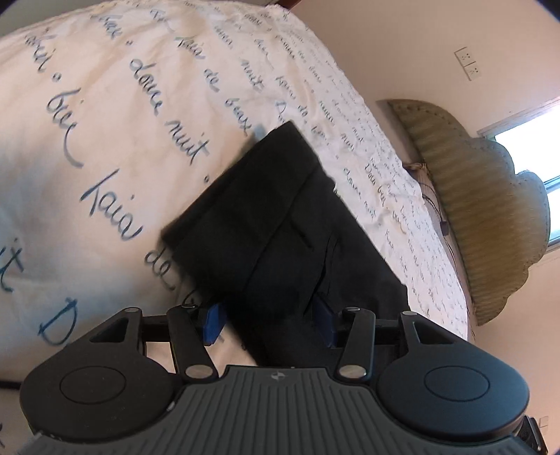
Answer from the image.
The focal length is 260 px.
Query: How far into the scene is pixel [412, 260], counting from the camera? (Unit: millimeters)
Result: 416 millimeters
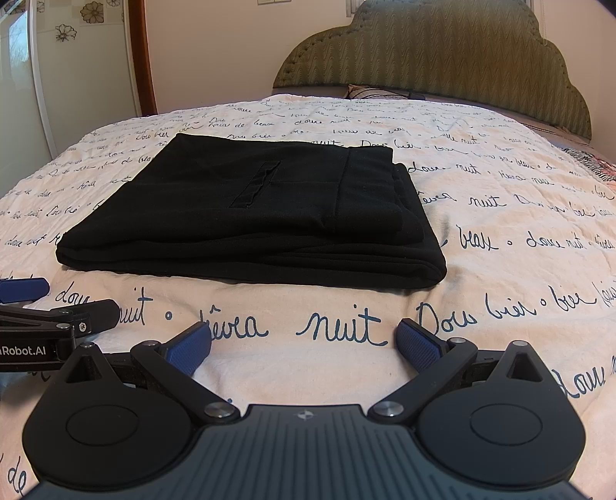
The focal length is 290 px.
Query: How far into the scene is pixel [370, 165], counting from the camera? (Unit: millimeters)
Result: 247 millimeters
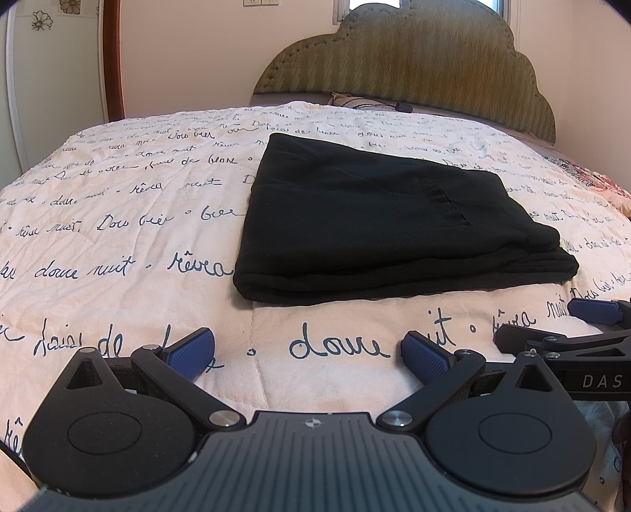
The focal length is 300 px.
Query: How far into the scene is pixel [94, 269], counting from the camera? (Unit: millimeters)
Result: 160 millimeters
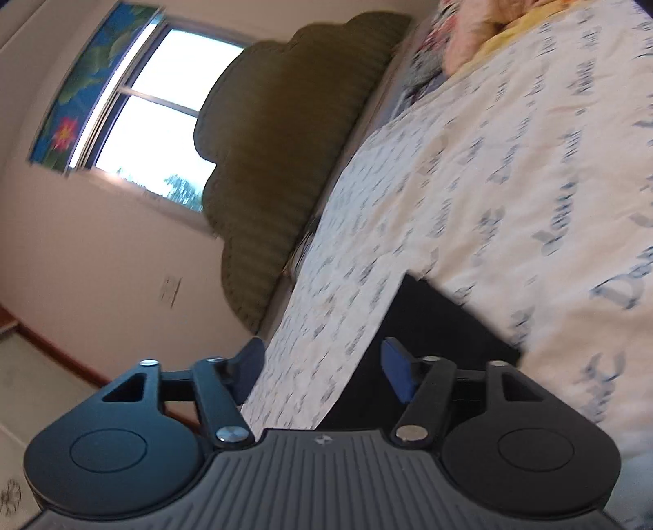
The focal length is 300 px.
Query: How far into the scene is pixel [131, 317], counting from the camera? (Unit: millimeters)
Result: 1424 millimeters
